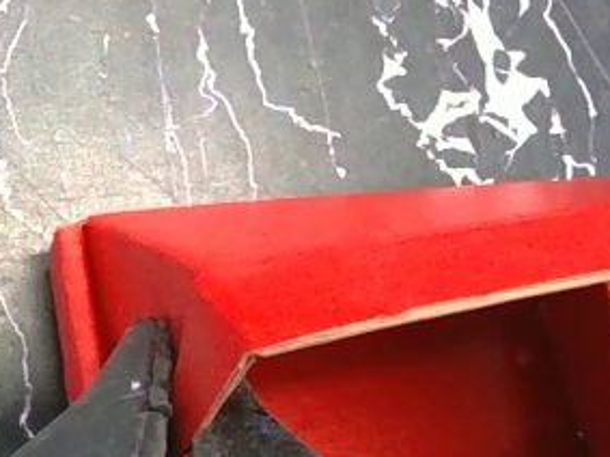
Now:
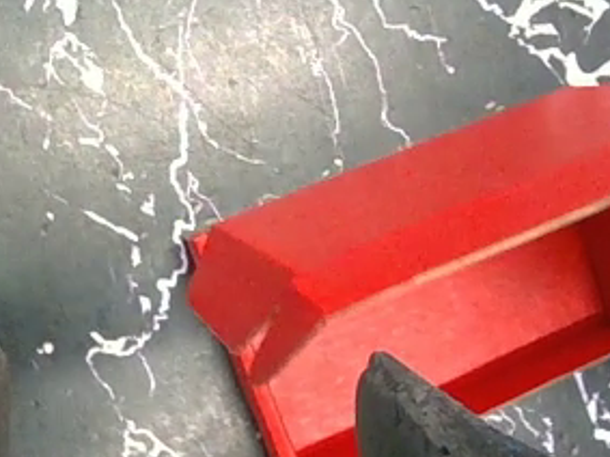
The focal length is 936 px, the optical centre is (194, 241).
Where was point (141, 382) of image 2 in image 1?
out of view
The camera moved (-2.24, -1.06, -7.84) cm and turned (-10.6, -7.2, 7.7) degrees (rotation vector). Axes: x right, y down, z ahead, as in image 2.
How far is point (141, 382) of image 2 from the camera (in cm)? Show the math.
In image 1: out of view, so can't triangulate
Estimated depth ≈ 28.4 cm
